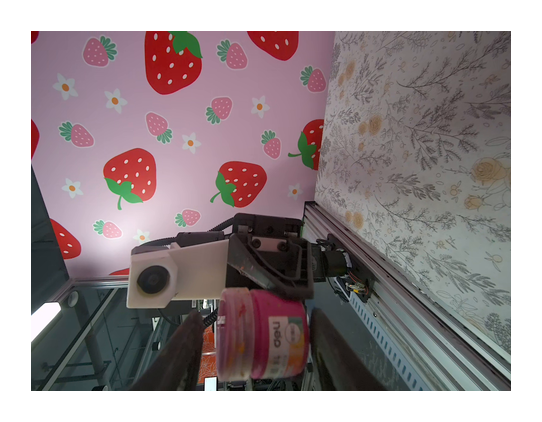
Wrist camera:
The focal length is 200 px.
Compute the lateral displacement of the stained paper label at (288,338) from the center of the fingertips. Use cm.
1.3 cm right.
